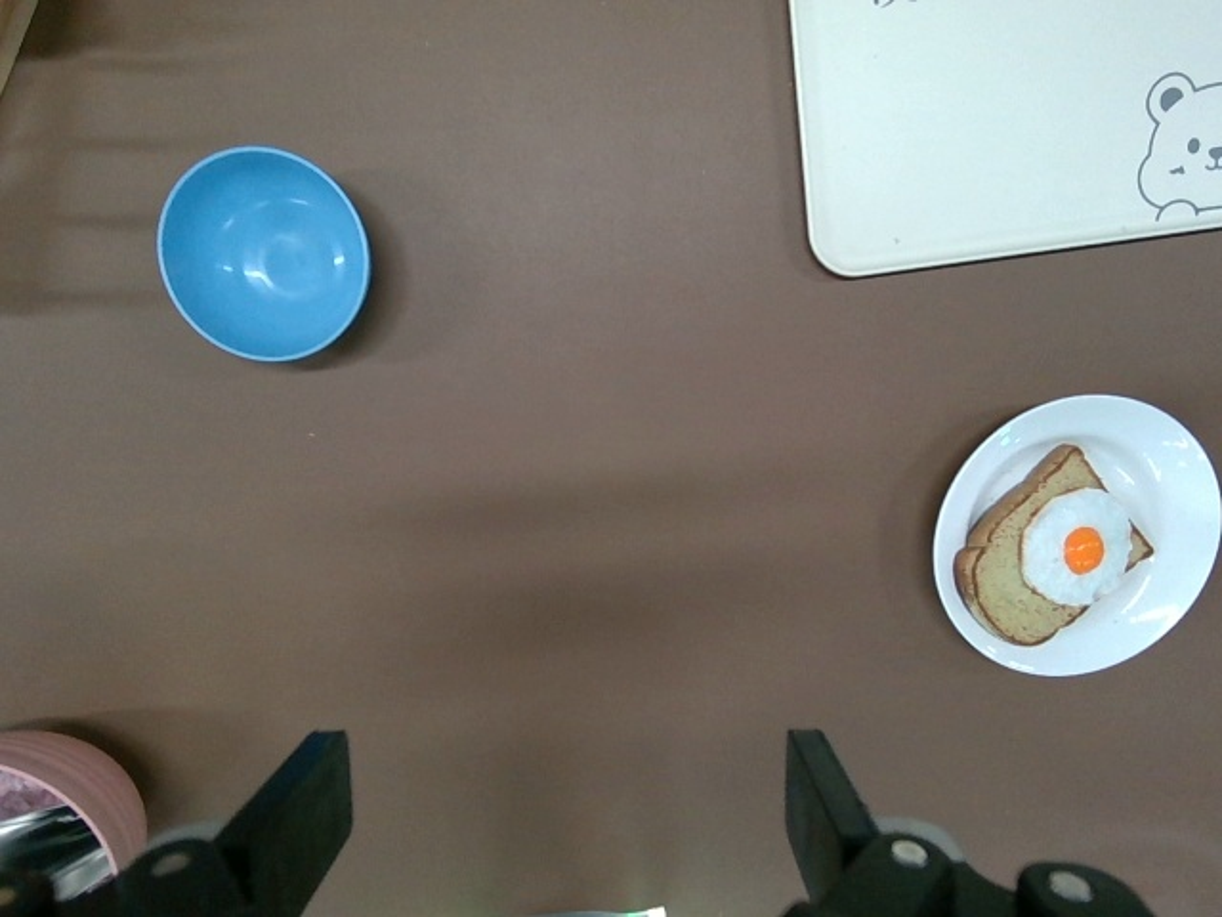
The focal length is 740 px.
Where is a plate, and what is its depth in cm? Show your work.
Location: (1142, 453)
Opposite edges: (970, 642), (1183, 428)
Apparent size = √((1183 - 970)² + (642 - 428)²) = 302 px
Actual size ≈ 22.2 cm
Distance = focal length × actual size / apparent size = 740 × 22.2 / 302 = 54.4 cm
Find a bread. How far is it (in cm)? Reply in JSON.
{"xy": [995, 591], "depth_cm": 54.3}
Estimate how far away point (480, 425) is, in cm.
55.4
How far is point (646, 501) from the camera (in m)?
0.57
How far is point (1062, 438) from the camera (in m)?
0.55
